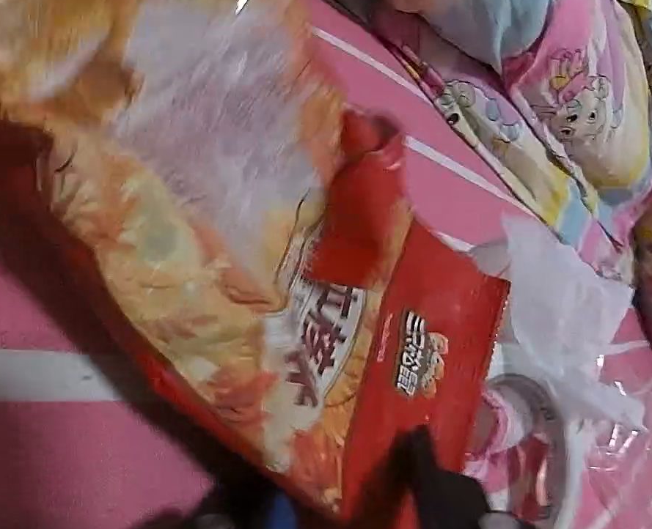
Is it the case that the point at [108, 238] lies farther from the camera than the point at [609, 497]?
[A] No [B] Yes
[A] No
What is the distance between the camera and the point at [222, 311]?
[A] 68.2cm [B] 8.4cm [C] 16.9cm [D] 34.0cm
[B] 8.4cm
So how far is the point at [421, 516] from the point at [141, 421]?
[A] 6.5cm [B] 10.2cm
[A] 6.5cm
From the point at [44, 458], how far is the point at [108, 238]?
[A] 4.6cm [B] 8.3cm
[A] 4.6cm
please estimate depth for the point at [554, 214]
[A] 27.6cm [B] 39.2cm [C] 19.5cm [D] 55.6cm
[B] 39.2cm
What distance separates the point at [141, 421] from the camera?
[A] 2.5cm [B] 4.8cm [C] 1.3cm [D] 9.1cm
[D] 9.1cm
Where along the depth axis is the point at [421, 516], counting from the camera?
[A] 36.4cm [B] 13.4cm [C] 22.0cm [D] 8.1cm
[D] 8.1cm
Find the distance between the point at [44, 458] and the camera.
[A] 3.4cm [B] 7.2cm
[B] 7.2cm
